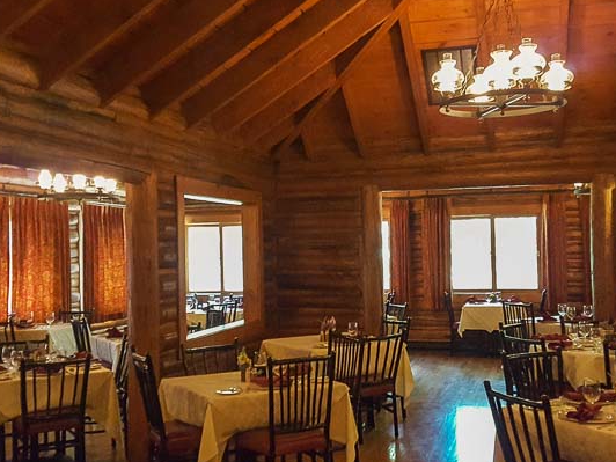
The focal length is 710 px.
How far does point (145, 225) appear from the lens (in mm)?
6561

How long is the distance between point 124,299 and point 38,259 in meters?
2.14

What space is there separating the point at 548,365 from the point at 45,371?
4069 mm

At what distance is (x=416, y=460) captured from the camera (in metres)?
6.27

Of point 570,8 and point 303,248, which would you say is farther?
point 303,248

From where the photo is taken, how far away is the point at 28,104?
5.11m

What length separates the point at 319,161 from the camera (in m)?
9.55

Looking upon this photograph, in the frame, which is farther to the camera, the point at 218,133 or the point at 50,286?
the point at 50,286

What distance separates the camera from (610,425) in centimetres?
392

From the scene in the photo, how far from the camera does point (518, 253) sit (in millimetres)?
13177

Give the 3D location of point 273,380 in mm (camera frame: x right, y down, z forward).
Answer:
(-242, 1058, 5099)

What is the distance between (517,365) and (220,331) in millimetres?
3615

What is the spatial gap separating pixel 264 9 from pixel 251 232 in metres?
3.88

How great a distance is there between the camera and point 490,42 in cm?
741

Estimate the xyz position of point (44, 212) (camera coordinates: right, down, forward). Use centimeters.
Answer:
(-410, -29, 1121)

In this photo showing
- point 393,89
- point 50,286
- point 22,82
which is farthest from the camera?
point 50,286

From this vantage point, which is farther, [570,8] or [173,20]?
[570,8]

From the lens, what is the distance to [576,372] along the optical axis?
6210 millimetres

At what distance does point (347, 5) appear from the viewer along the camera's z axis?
600 centimetres

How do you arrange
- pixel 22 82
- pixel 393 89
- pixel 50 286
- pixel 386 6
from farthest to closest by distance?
pixel 50 286
pixel 393 89
pixel 386 6
pixel 22 82

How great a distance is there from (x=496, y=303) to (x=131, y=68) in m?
8.08

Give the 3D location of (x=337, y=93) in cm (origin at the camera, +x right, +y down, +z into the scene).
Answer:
(37, -171, 883)

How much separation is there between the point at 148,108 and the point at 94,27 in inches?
68.5
